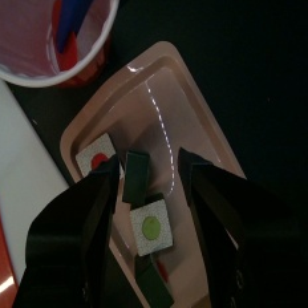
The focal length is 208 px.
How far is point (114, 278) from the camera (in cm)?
21.9
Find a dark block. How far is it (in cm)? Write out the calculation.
Position in the image: (138, 175)
Endpoints: (125, 178), (147, 180)
Span in the image = √((147 - 125)² + (180 - 178)²) = 22 px
Actual span ≈ 2.1 cm
Distance = focal length · actual span / span in the image = 208 · 2.1 / 22 = 19.9 cm
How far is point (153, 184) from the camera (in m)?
0.219
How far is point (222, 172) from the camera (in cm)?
10.5
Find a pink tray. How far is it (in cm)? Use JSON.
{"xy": [169, 88], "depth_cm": 22.0}
